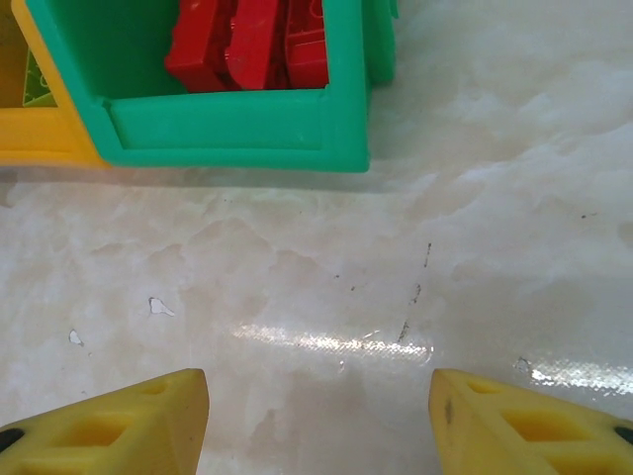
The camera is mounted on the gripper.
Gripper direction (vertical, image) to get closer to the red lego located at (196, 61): up.
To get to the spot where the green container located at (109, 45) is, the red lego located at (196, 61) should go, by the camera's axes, 3.4 cm to the left, 0.4 cm up and 0.7 cm back.
